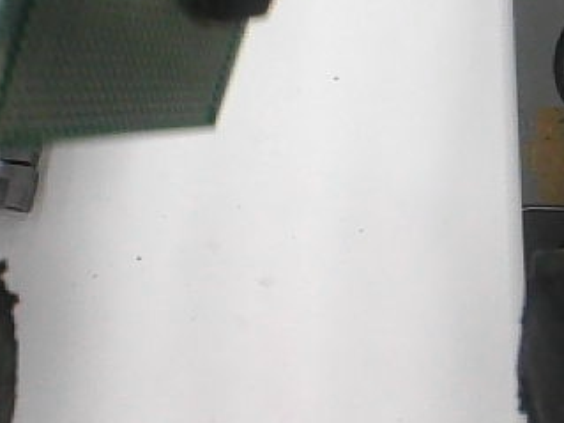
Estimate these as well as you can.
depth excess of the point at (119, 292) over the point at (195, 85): 19.7 cm.
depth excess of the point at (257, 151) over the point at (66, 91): 24.9 cm.
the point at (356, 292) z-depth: 37.3 cm.
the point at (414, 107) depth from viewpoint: 39.4 cm.
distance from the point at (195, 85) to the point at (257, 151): 21.4 cm.
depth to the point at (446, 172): 38.7 cm.
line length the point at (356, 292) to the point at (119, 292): 10.0 cm.
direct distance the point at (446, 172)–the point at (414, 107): 3.3 cm.
